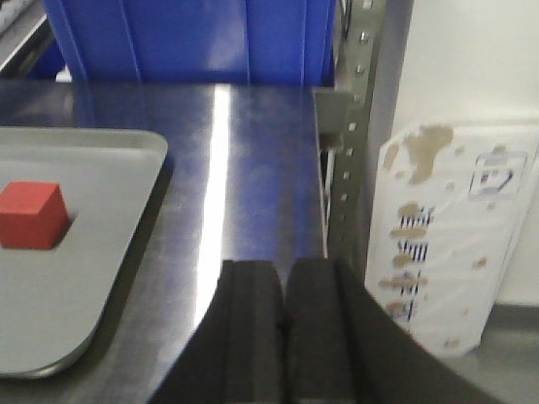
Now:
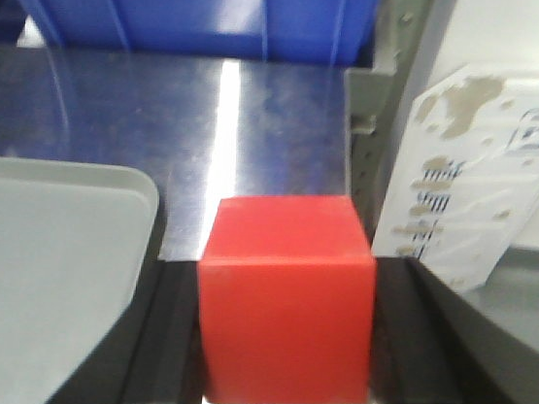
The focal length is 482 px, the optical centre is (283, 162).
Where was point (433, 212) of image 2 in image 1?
[415, 261]
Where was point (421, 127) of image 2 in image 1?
[389, 174]
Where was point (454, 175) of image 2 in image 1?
[427, 221]
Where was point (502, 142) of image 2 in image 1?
[464, 186]
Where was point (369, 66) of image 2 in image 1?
[331, 86]
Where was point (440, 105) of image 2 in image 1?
[402, 152]
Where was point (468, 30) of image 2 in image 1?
[415, 84]
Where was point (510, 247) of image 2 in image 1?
[496, 305]
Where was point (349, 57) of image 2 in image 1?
[314, 81]
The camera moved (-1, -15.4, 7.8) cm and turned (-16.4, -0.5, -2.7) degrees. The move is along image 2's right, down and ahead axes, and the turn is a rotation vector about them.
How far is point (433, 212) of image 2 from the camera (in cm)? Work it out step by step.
In image 1: (415, 261)
Lens distortion: small
With the camera's turn undone = (415, 261) rotated by (16.4, 0.5, 2.7) degrees = (416, 128)
Parallax in y = 128 - 212 = -84 px
Pixels from centre = 128 - 162 = -34 px
Depth = (focal length * move down - pixels from centre * move ahead) / parallax = (482 * (-15.4) - (-34) * 7.8) / (-84) = (-7422.8 - (-265.2)) / (-84) = -7157.6 / (-84) = 85.2 cm
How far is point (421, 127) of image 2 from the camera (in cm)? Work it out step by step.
In image 1: (389, 174)
Lens distortion: small
With the camera's turn undone = (389, 174) rotated by (16.4, 0.5, 2.7) degrees = (400, 38)
Parallax in y = 38 - 127 = -89 px
Pixels from centre = 38 - 162 = -124 px
Depth = (focal length * move down - pixels from centre * move ahead) / parallax = (482 * (-15.4) - (-124) * 7.8) / (-89) = (-7422.8 - (-967.2)) / (-89) = -6455.6 / (-89) = 72.5 cm
